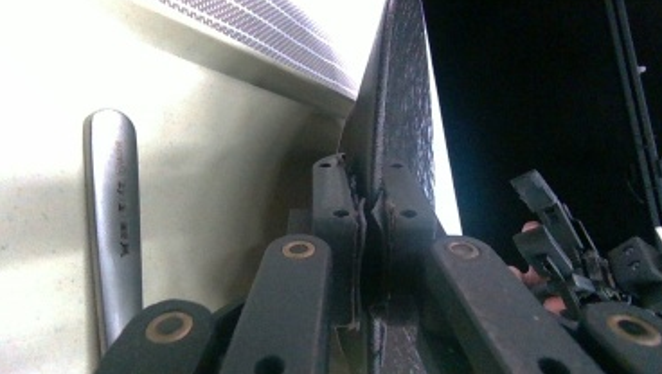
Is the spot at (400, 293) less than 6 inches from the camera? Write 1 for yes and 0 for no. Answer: 1
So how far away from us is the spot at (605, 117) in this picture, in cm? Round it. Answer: approx. 103 centimeters
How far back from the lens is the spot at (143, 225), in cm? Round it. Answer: approx. 11 centimeters
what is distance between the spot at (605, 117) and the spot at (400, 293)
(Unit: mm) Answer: approx. 1196 millimeters
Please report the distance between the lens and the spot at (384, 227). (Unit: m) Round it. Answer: approx. 0.09 meters
